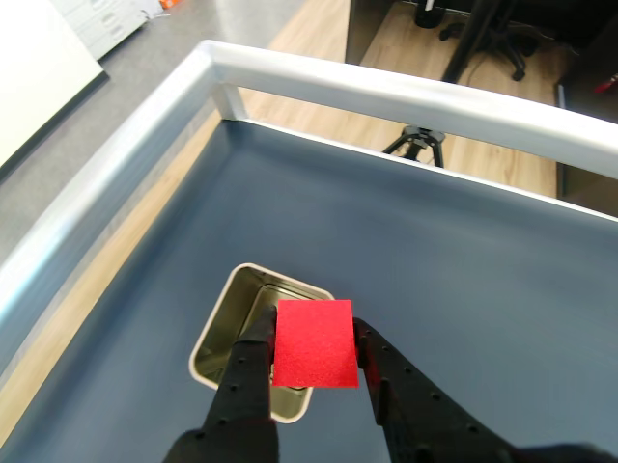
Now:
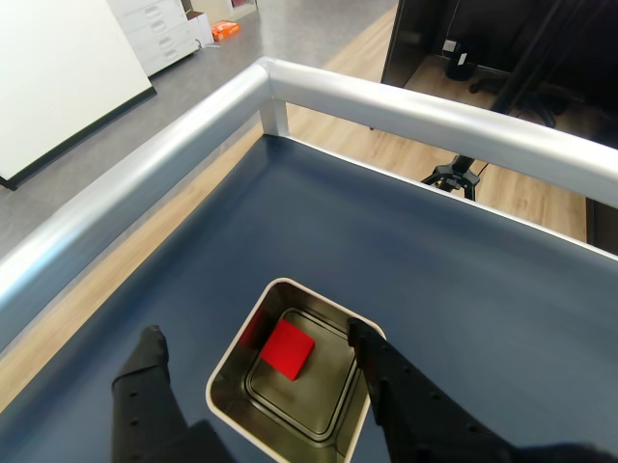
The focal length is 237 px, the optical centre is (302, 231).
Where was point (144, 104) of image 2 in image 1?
[99, 92]
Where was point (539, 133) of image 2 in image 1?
[474, 95]
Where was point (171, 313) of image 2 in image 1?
[159, 306]
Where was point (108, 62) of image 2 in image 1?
[51, 50]
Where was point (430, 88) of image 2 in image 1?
[399, 39]
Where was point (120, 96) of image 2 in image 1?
[71, 87]
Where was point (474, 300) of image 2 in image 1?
[428, 256]
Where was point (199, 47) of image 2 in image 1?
[147, 19]
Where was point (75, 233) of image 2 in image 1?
[51, 248]
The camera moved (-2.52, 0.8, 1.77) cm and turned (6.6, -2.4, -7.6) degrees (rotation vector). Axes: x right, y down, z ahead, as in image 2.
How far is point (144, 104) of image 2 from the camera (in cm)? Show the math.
Match in image 1: (99, 92)
Lens distortion: small
With the camera's turn undone = (99, 92) rotated by (-6.6, 2.4, 7.6) degrees = (144, 108)
Disparity in y = 108 - 104 = 4 px, too small to triangulate
Estimated depth ≈ 162.8 cm
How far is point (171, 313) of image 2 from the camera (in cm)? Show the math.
Match in image 1: (159, 306)
Lens distortion: small
With the camera's turn undone = (159, 306) rotated by (-6.6, 2.4, 7.6) degrees = (156, 315)
Disparity in x = 156 - 171 = -15 px
Pixels from centre = 156 - 302 = -146 px
Depth = (focal length · move right - pixels from centre · move ahead) / disparity = (237 · (-2.52) - (-146) · 1.77) / (-15) = (-597.24 - (-258.42)) / (-15) = -338.82 / (-15) = 22.6 cm
